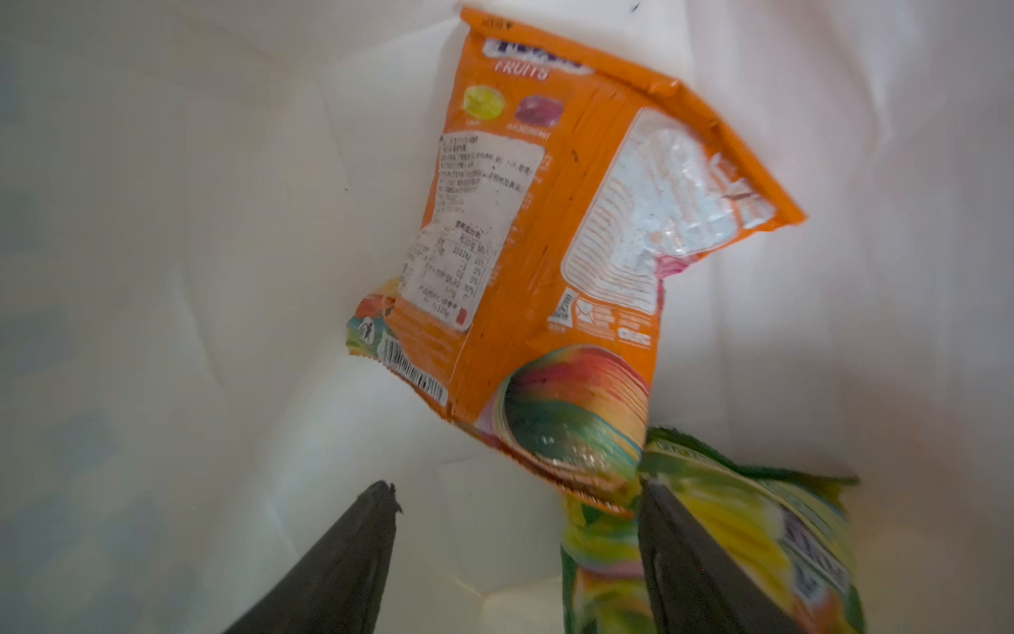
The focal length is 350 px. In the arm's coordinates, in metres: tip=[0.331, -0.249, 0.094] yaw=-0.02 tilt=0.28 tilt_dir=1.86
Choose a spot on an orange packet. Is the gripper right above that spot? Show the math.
Orange packet: at (597, 181)
Going straight down, the gripper lands at: (516, 446)
Error right in the image ≈ 0.024 m
Error up in the image ≈ 0.081 m
Image right, in the arm's axes = (cos(yaw), sin(yaw)) = (cos(-0.02), sin(-0.02)) = (1.000, -0.020)
Image up, in the arm's axes = (-sin(yaw), cos(yaw)) = (0.020, 1.000)
Move = error right · image right + error up · image up = 0.024 · (1.000, -0.020) + 0.081 · (0.020, 1.000) = (0.026, 0.081) m
Target = tip + move = (0.331, -0.249) + (0.026, 0.081) = (0.357, -0.168) m
Distance to move = √(0.026² + 0.081²) = 0.085 m
Lined up (within 0.02 m)? 0.085 ≥ 0.02, so no
